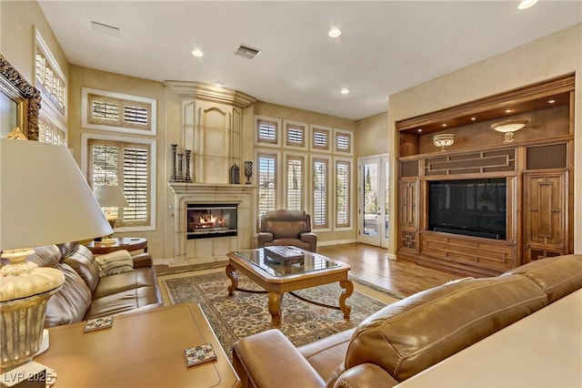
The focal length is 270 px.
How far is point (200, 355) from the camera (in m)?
1.062
